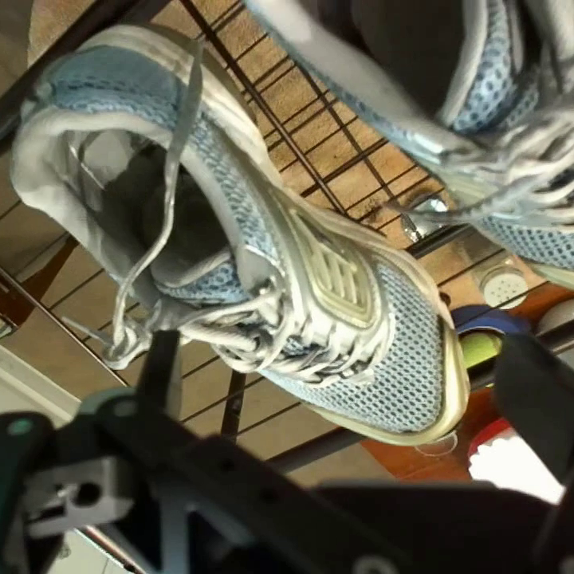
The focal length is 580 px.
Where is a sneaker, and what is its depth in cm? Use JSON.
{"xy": [276, 281], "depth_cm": 20.9}
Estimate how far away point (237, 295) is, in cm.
21.4
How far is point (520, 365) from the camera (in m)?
0.15
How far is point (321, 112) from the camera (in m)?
0.46
